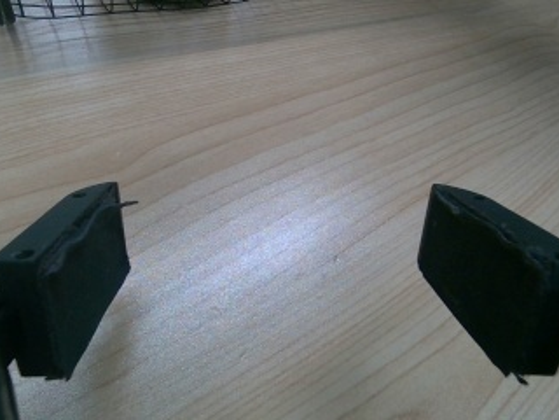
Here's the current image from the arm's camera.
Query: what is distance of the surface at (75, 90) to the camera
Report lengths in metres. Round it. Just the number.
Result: 0.16
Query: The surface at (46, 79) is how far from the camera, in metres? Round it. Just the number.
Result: 0.16
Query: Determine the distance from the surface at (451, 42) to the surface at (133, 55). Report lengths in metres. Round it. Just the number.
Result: 0.21
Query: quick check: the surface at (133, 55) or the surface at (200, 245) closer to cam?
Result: surface at (200, 245)
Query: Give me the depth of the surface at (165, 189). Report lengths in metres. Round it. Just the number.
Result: 0.14
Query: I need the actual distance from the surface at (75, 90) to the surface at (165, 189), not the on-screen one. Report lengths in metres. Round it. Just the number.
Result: 0.06
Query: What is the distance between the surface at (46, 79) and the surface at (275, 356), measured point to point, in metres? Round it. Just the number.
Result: 0.15
